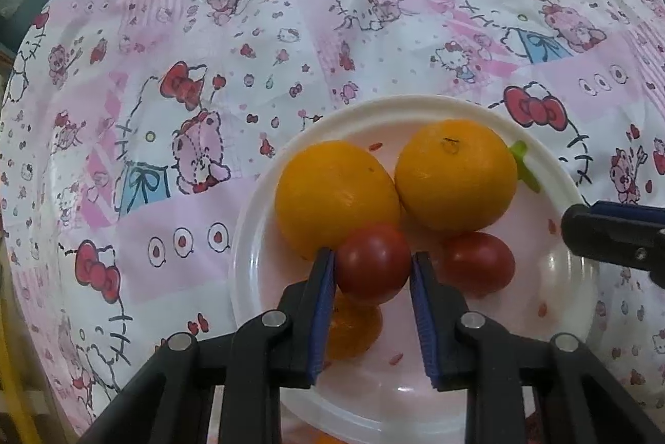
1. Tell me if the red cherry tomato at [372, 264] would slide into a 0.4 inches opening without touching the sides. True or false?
False.
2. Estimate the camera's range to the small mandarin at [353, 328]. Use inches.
5.1 inches.
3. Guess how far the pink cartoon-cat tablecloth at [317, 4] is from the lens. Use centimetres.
23.0 centimetres.
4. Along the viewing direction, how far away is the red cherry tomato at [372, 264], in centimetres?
10.6 centimetres.
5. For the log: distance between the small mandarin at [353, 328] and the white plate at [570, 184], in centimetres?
14.1 centimetres.
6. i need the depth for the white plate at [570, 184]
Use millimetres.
157 millimetres.
